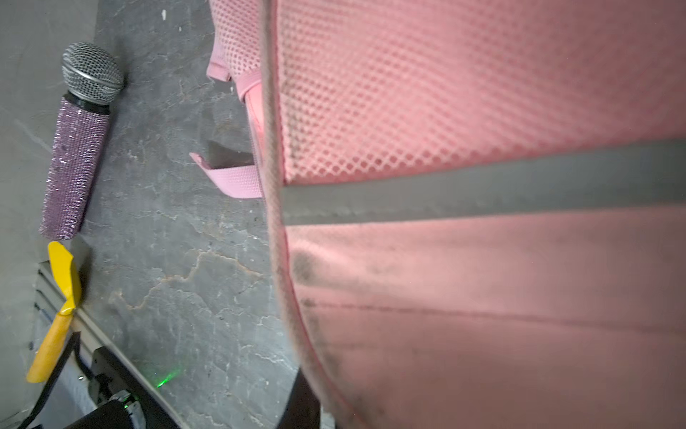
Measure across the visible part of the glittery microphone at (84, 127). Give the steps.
Physical size ≈ 24.1 cm
Edge pixels: (71, 237), (95, 46)
Apparent size = sqrt((95 - 71)^2 + (237 - 46)^2) = 193 px
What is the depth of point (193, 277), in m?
0.24
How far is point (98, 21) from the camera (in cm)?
30.6
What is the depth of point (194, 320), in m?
0.25
